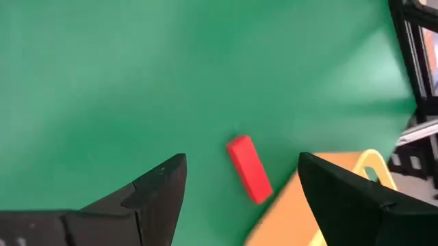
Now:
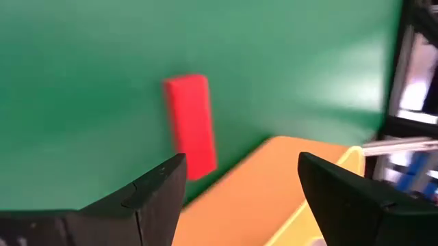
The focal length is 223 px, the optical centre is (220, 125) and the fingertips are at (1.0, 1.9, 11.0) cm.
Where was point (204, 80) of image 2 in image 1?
[249, 138]
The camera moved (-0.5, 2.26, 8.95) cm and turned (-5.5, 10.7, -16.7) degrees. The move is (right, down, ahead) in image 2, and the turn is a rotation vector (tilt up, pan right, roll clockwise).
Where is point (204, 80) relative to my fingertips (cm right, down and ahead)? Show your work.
In image 1: (249, 138)
Lens distortion: small
With the camera's turn undone = (249, 138) rotated by (5.5, -10.7, 16.7) degrees = (206, 119)
Parallax in y = 119 - 80 = 39 px
Pixels from centre = 119 - 125 = -6 px
Depth = (focal length × move down - pixels from centre × move ahead) / parallax = (223 × 2.26 - (-6) × 8.95) / 39 = (503.98 - (-53.7)) / 39 = 557.68 / 39 = 14.3 cm
Right of the camera = (x - centre x) × depth / focal length = (204 - 220) × 14.3 / 223 = -1.0 cm
Down from the camera = (y - centre y) × depth / focal length = (80 - 125) × 14.3 / 223 = -2.9 cm
From the fingertips = (right, down, depth) - fingertips = (-1.0, -2.9, 14.3) - (1.0, 1.9, 11.0) = (-2.0, -4.8, 3.3) cm
Would the fingertips close on that exact spot? no
